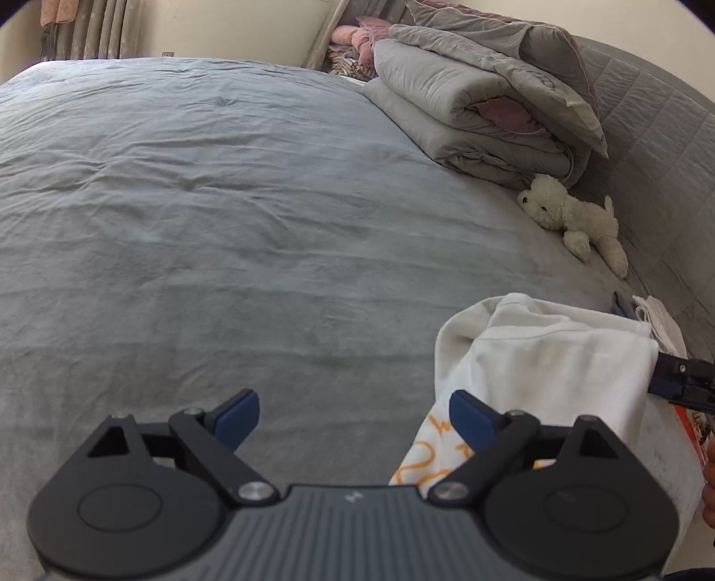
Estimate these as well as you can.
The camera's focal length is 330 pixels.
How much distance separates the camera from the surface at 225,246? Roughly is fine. It's about 0.29 m away.
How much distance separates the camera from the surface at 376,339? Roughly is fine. Depth: 0.27 m.
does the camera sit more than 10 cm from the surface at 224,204 Yes
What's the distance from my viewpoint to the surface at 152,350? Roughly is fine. 0.20 m, roughly.
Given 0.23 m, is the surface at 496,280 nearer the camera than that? No
